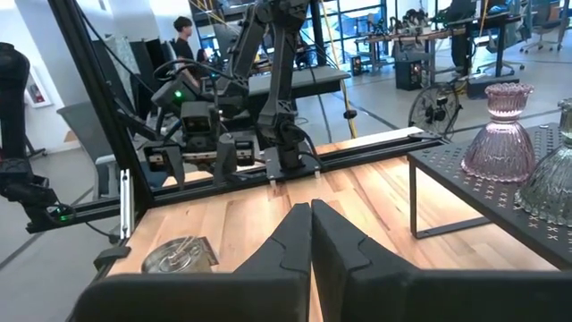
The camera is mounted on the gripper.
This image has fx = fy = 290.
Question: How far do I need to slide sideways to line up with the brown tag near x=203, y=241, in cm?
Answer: 11.9 cm to the left to line up with the brown tag near x=203, y=241.

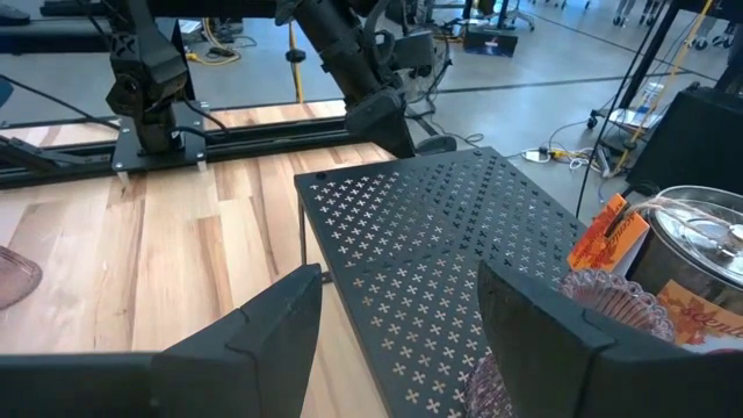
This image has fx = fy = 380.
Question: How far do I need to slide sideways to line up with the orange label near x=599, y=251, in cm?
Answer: 11.3 cm to the right to line up with the orange label near x=599, y=251.

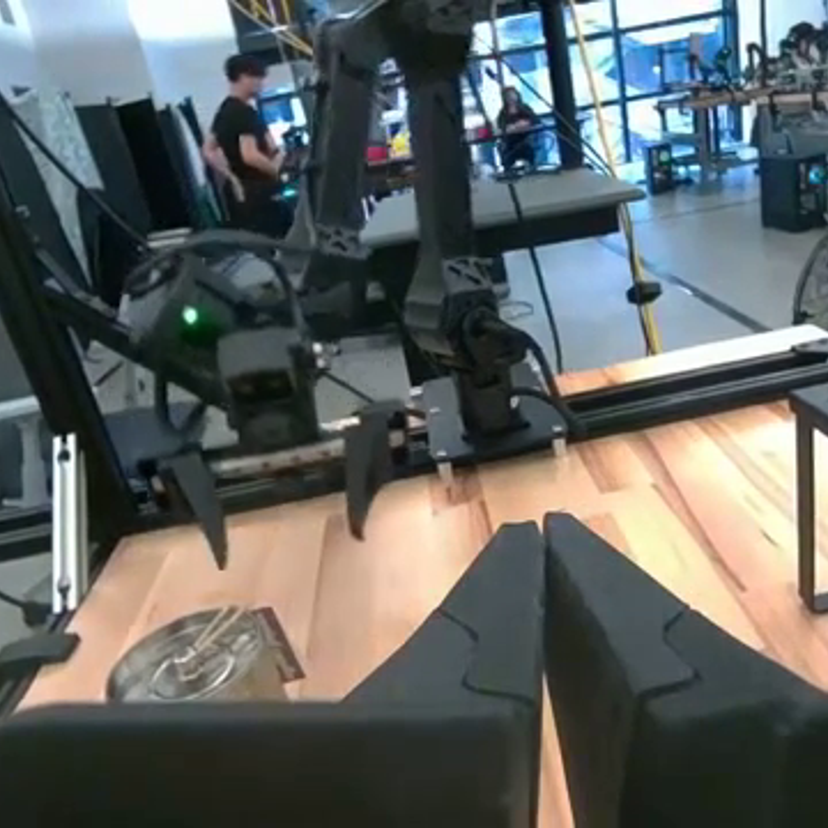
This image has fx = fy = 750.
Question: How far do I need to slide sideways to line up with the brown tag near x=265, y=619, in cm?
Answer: 11.9 cm to the left to line up with the brown tag near x=265, y=619.

